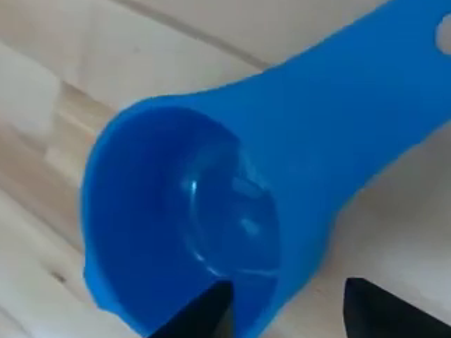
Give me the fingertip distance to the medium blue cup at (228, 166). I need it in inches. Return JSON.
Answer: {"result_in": 2.9}
